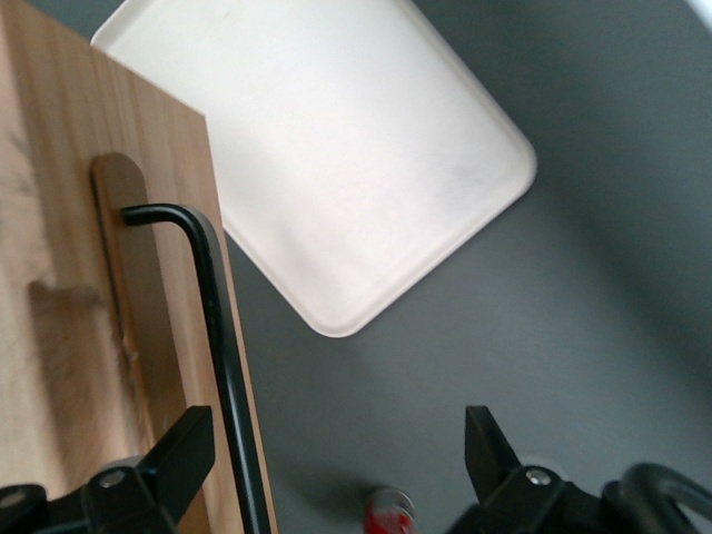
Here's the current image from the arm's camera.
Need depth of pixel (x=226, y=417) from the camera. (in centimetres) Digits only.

16.0

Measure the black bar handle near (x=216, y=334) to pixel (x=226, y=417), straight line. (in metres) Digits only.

0.031

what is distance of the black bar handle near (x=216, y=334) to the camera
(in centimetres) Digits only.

16.3

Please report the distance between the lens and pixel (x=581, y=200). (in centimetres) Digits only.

40.9

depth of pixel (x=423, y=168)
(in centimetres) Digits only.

41.5

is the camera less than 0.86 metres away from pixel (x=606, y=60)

yes

